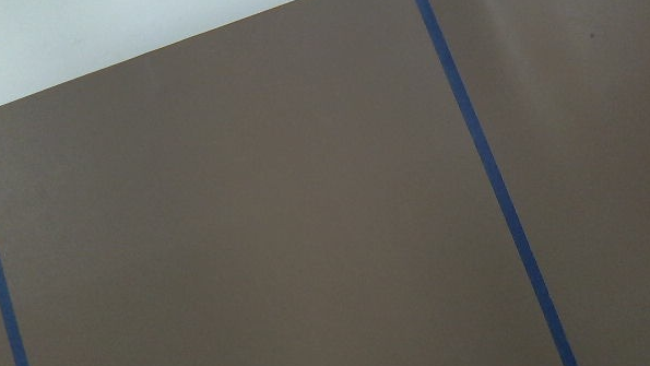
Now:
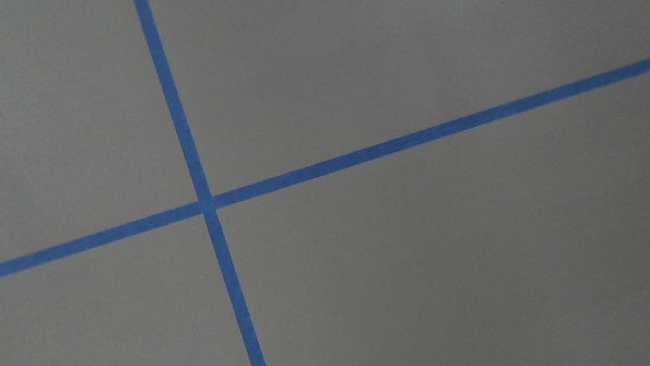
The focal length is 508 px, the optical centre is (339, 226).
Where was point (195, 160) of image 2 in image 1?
out of view
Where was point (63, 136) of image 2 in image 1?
out of view
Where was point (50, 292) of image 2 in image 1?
out of view
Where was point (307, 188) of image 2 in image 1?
out of view
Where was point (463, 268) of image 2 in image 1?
out of view
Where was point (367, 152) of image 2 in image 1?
out of view
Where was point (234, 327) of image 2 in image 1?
out of view
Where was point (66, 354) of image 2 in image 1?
out of view
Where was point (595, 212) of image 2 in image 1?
out of view
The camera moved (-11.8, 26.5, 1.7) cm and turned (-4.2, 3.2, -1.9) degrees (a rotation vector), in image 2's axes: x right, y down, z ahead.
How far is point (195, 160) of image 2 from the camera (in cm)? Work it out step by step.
In image 1: out of view, so can't triangulate
Depth by eye ≈ 37.2 cm
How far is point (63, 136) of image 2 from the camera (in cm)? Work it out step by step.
In image 1: out of view, so can't triangulate
Depth by eye ≈ 37.0 cm
